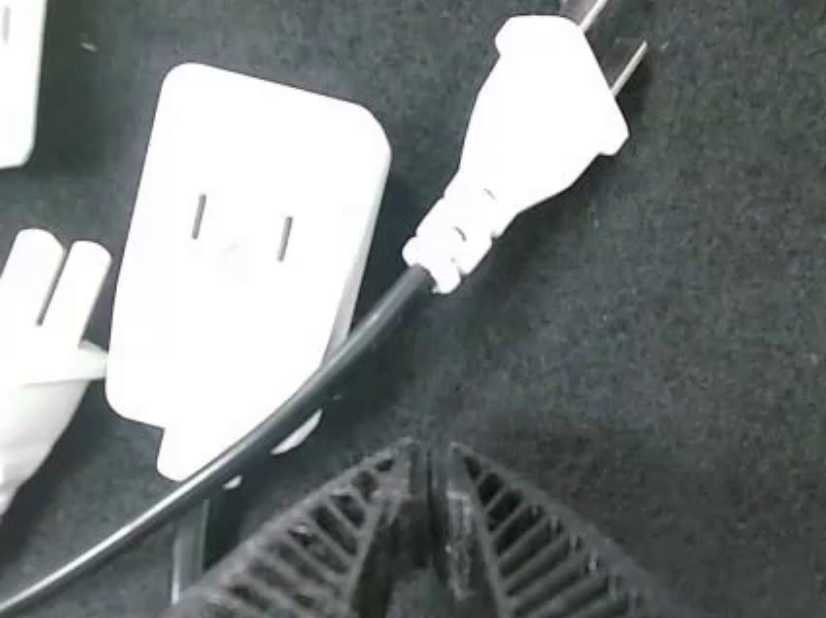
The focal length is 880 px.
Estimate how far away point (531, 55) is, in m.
0.12
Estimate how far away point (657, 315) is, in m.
0.14
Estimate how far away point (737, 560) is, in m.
0.13
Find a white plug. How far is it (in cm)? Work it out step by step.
Location: (261, 185)
Opposite edges: (191, 473), (285, 86)
Apparent size = √((285 − 191)² + (473 − 86)²) = 398 px
Physical size ≈ 5.4 cm
Distance = focal length × physical size / apparent size = 880 × 5.4 / 398 = 11.9 cm
